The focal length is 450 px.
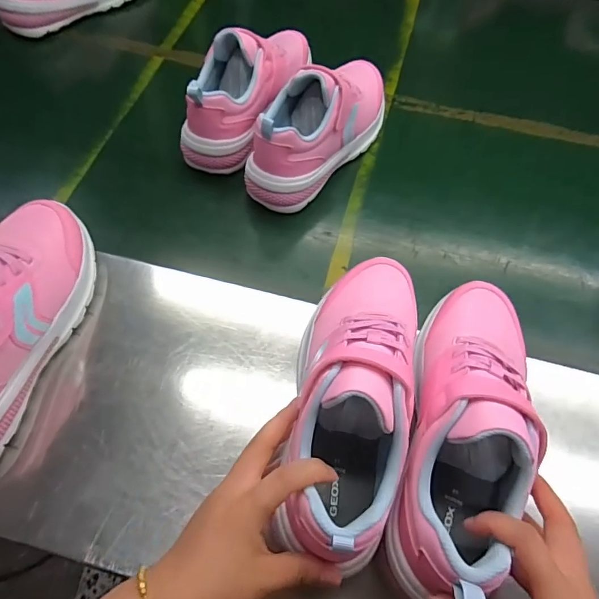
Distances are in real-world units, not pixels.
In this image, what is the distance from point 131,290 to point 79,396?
0.13 meters

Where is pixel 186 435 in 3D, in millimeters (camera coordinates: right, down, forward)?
(-98, 119, 387)

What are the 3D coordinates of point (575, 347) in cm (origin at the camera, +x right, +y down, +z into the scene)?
(29.1, 5.1, 47.0)

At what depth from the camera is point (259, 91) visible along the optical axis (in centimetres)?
52.7

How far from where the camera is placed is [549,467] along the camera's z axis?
0.39m

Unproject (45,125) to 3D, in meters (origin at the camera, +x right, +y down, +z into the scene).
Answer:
(-0.392, -0.268, 0.686)

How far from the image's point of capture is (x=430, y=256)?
1.723ft

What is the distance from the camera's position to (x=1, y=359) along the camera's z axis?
0.35 m

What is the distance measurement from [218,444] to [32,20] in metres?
0.70

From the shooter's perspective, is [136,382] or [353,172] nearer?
[136,382]

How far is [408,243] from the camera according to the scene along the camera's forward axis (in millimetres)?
531

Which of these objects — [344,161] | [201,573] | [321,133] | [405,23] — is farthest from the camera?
[405,23]

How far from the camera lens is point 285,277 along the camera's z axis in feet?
1.64

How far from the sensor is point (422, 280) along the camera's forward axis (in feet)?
1.68

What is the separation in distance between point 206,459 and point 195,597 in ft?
0.41

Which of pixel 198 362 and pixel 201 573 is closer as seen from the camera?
pixel 201 573

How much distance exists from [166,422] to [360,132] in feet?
1.37

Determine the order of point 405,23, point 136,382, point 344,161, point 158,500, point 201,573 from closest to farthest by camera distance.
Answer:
point 201,573, point 158,500, point 136,382, point 344,161, point 405,23

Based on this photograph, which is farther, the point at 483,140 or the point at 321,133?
the point at 483,140

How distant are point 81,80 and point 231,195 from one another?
0.37m

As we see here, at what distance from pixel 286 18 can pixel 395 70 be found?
0.47 metres

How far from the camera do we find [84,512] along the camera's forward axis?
353 mm

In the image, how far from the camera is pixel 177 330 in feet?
1.42
